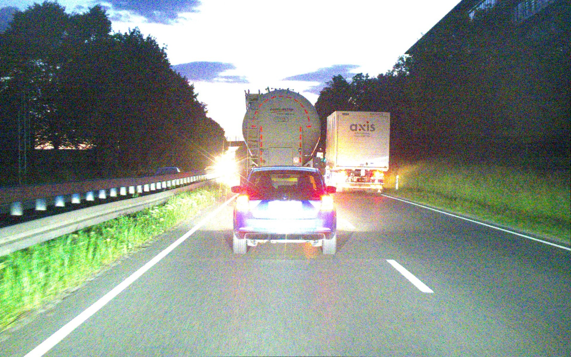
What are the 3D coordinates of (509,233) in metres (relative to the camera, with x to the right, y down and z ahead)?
(4.98, 1.28, 22.50)

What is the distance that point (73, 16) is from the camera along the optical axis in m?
76.0

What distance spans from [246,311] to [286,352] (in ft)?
7.31

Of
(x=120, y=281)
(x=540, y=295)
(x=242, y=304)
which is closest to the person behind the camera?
(x=242, y=304)

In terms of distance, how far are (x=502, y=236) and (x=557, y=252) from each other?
11.6ft

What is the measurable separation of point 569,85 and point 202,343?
4552 cm

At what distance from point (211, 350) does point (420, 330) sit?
2.12m

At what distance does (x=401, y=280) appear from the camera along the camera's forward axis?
517 inches

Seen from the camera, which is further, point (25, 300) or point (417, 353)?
point (25, 300)

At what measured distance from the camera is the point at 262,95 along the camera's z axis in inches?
1259

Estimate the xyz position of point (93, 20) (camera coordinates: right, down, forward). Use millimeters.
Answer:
(-14730, -11918, 79056)

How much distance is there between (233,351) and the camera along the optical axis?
8202 mm

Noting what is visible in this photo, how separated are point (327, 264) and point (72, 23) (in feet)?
210

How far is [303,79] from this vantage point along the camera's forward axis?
103ft

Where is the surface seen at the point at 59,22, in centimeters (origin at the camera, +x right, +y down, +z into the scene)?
(-1666, -1125, 7572)

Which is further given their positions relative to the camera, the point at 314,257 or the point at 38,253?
the point at 314,257

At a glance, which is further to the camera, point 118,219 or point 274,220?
point 118,219

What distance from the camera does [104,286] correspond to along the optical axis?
481 inches

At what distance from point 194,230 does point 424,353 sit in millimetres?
14812

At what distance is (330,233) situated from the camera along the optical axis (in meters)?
15.4

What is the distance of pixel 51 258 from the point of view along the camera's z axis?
12.0m

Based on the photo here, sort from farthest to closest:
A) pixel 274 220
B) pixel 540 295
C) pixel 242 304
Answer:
pixel 274 220 → pixel 540 295 → pixel 242 304

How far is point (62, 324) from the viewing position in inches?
367
